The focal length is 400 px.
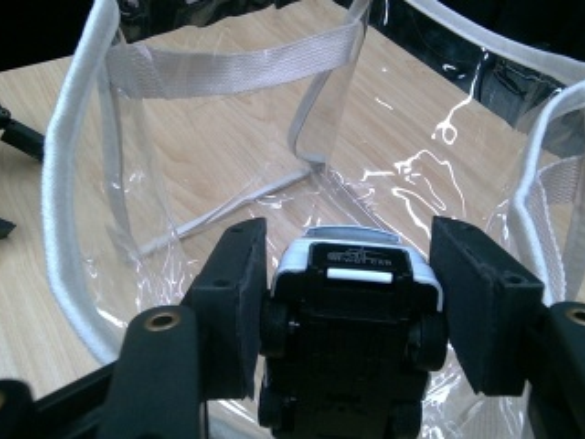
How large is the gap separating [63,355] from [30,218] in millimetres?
126

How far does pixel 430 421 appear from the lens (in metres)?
0.25

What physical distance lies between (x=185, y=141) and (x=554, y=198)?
31.8cm

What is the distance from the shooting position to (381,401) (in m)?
0.09

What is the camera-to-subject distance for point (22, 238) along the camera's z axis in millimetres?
320

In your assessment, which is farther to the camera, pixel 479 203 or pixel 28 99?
pixel 28 99

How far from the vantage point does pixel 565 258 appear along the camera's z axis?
18.6 cm

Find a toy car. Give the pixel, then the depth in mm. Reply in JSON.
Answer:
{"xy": [353, 302], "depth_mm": 86}

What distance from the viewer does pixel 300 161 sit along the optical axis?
371 mm

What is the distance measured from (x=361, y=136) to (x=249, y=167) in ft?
0.41

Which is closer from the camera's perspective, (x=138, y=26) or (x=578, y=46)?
(x=138, y=26)

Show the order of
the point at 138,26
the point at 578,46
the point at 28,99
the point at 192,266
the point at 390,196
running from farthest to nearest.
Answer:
1. the point at 578,46
2. the point at 28,99
3. the point at 390,196
4. the point at 192,266
5. the point at 138,26

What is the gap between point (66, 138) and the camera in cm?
10.9

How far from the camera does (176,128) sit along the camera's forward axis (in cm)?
40.1

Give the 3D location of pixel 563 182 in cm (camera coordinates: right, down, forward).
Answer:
(12.0, -1.7, 16.7)

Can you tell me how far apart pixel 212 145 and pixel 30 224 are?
0.17 meters

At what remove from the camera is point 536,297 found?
6.7cm

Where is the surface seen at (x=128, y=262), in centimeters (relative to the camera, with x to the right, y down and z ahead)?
(-12.2, 3.2, 30.6)
